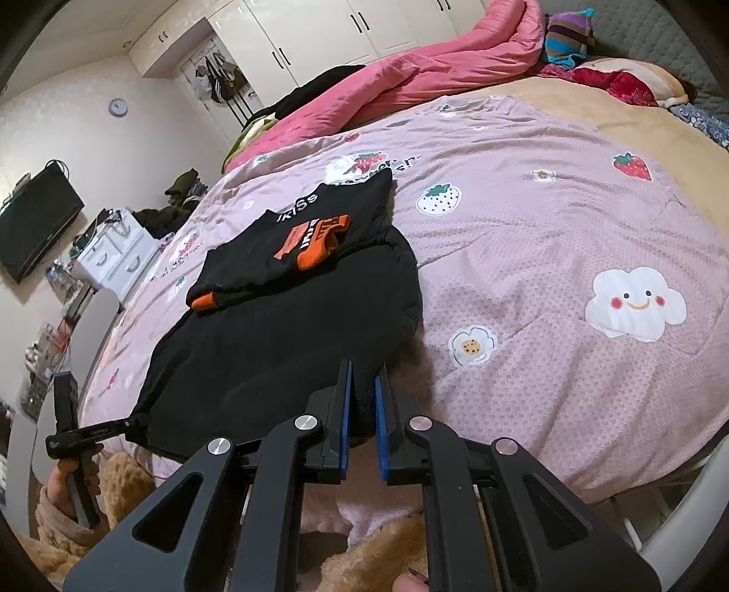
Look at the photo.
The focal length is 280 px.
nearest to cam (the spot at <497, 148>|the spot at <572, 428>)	the spot at <572, 428>
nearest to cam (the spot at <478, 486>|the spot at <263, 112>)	the spot at <478, 486>
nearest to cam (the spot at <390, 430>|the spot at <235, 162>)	the spot at <390, 430>
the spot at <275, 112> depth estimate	1.075m
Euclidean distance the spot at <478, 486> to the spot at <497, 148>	0.449m
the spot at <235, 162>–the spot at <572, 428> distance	1.270m
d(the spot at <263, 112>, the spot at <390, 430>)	1.568m
